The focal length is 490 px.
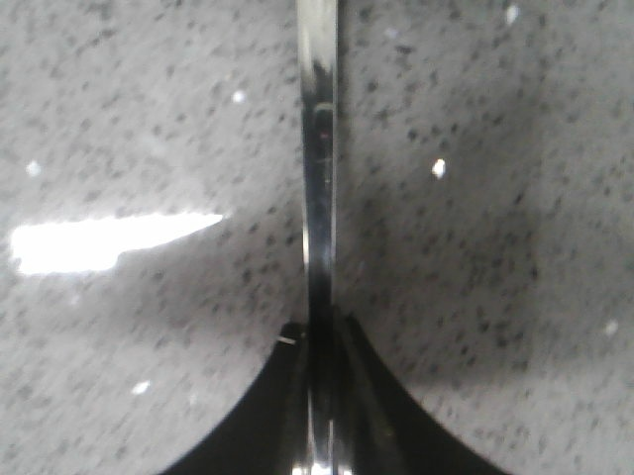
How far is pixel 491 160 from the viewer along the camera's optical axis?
119 mm

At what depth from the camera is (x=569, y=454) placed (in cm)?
14.1

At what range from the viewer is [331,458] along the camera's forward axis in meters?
0.13

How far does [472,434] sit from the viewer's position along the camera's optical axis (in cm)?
13.8

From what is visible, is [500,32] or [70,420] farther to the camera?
[70,420]

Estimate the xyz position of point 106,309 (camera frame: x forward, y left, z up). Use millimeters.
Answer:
(125, 53, -21)

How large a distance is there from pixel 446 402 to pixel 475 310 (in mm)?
28

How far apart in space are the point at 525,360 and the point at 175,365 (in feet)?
0.31

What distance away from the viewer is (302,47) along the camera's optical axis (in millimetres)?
110

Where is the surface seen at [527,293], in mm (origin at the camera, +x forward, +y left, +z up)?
(127, -55, -18)

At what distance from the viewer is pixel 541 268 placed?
126mm

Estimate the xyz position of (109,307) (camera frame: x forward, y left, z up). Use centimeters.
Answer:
(12.5, 5.2, -2.1)

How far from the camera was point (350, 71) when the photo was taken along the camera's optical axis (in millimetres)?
112

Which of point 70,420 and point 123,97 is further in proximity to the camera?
point 70,420

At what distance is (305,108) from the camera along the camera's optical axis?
11.3 cm

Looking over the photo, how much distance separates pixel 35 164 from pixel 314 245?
6.8cm

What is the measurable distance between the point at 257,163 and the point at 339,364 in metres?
0.05

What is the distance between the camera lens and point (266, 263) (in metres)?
0.12

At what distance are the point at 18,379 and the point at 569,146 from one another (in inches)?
5.97
